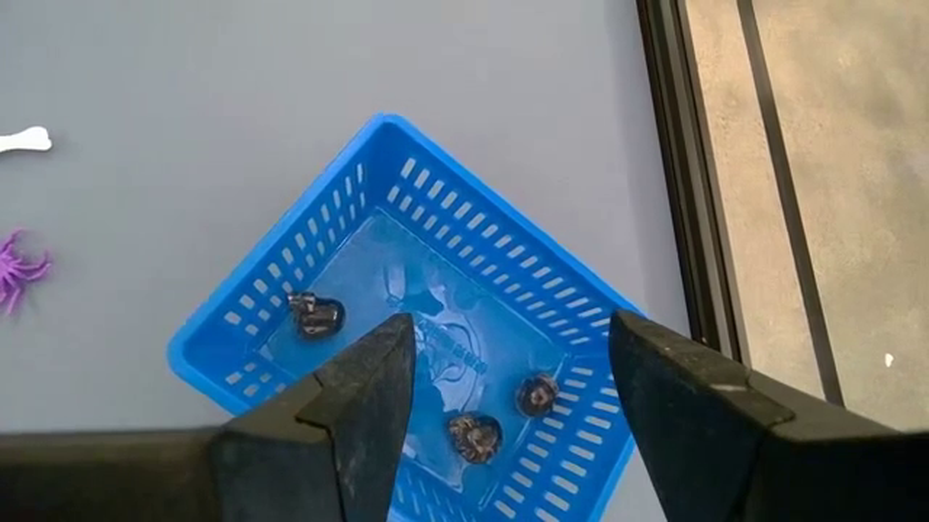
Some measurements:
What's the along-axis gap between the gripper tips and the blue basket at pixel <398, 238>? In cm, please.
11.7

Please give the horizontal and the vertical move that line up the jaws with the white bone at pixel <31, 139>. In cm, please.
left 18.0, up 3.6

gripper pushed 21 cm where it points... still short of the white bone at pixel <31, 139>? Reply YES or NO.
NO

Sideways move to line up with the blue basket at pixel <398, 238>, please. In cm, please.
left 4.1

